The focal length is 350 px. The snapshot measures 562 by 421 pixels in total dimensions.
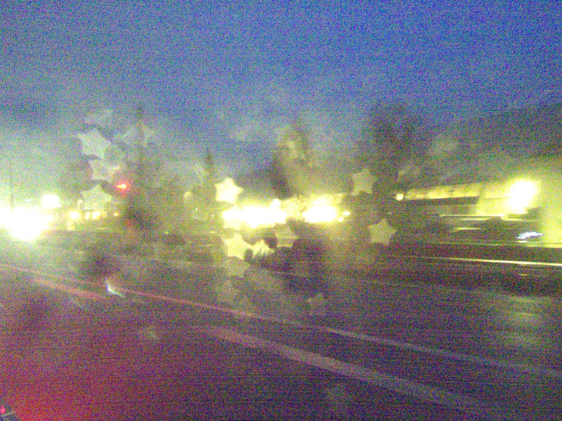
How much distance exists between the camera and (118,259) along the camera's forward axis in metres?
12.2

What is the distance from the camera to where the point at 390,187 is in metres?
49.6

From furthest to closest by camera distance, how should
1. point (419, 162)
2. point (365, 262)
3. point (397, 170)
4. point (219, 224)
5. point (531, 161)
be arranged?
point (219, 224) → point (397, 170) → point (419, 162) → point (531, 161) → point (365, 262)

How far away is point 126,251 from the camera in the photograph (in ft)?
48.3

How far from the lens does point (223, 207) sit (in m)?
65.5

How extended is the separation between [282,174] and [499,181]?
3470 centimetres

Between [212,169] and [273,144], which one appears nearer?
[273,144]

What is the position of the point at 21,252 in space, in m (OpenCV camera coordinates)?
(-11.51, 1.82, 14.85)

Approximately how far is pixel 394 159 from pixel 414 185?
14.6 feet

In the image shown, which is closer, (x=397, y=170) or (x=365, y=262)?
(x=365, y=262)

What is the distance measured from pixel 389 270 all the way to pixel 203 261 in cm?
613

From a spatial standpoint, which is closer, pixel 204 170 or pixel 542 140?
pixel 542 140

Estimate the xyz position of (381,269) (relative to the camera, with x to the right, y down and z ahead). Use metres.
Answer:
(2.52, 1.45, 8.98)

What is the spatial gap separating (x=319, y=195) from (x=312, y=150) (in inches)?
294

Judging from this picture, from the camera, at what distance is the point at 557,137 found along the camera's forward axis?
29812mm

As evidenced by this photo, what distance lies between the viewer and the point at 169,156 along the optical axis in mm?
27845

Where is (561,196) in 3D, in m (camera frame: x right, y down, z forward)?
(21.92, -1.03, 29.05)

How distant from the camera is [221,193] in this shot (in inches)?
2544

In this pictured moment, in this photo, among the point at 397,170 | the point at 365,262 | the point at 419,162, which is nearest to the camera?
the point at 365,262

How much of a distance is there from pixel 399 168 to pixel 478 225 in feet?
39.5

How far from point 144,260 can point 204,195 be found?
176ft

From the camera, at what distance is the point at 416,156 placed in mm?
46632

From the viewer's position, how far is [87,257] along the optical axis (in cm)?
1292
